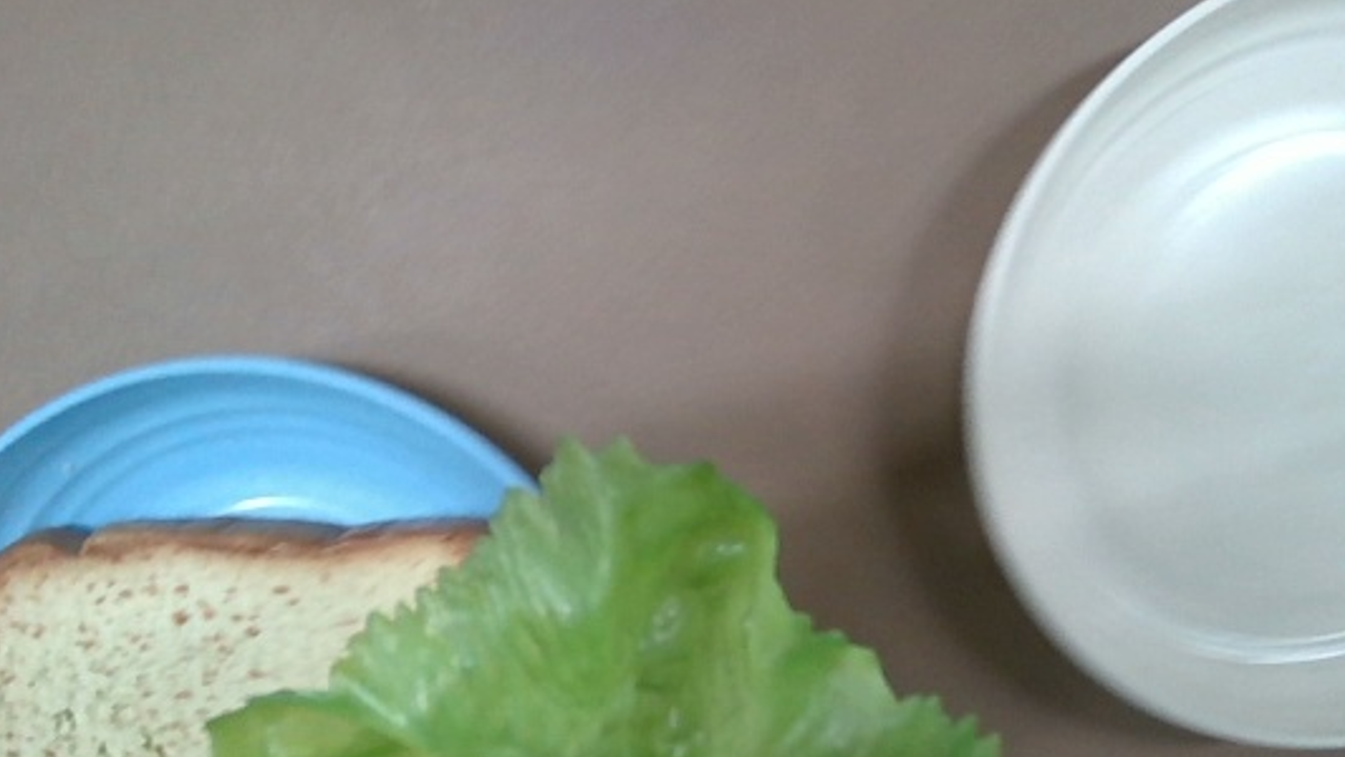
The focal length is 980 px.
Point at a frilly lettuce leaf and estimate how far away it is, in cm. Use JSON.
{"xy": [616, 649], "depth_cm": 15.4}
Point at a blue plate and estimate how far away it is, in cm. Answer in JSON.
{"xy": [205, 435], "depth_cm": 26.1}
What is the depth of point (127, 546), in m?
0.26
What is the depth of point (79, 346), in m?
0.27
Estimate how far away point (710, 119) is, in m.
0.26
